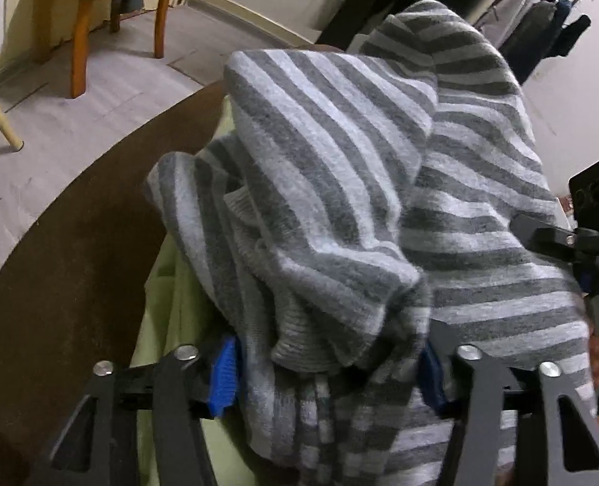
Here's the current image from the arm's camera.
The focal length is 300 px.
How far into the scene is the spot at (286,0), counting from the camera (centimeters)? 106.3 centimeters or so.
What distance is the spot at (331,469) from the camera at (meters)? It's roughly 0.089 meters from the lens.
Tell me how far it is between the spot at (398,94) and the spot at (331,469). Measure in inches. Roughly 6.2 inches in a straight line.
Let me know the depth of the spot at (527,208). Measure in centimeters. 12.3 centimeters from the camera.
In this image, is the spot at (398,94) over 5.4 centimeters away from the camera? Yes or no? yes
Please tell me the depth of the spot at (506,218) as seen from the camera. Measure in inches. Around 4.7 inches.
